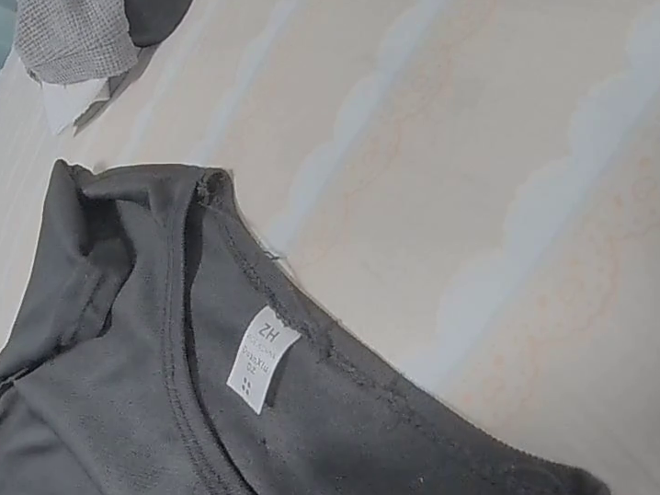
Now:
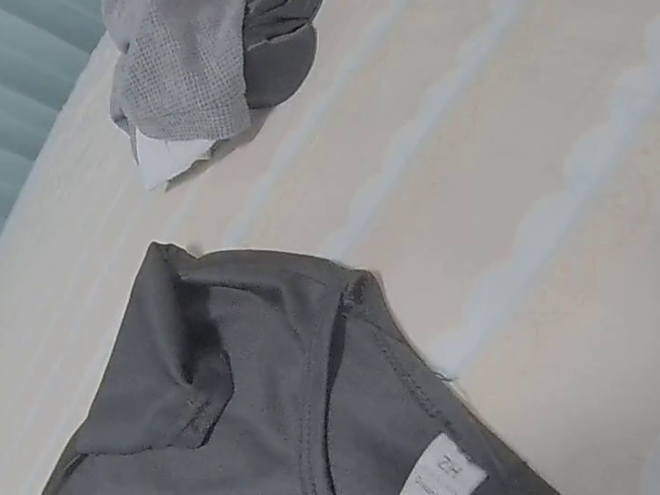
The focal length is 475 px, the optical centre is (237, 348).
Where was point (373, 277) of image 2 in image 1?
[225, 174]
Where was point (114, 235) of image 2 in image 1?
[34, 184]
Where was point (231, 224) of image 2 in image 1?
[121, 153]
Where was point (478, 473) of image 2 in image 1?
[292, 335]
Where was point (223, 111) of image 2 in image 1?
[108, 50]
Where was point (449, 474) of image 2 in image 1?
[268, 339]
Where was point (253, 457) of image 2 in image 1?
[128, 347]
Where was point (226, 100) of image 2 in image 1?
[110, 39]
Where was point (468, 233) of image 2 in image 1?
[296, 124]
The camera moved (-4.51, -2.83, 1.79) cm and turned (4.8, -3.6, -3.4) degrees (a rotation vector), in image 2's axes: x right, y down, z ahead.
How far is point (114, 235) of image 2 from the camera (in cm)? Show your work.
Same point in image 1: (34, 184)
Lens distortion: too large to triangulate
Depth ≈ 44.4 cm
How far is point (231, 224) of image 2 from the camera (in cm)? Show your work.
Same point in image 1: (121, 153)
Lens distortion: too large to triangulate
Depth ≈ 28.6 cm
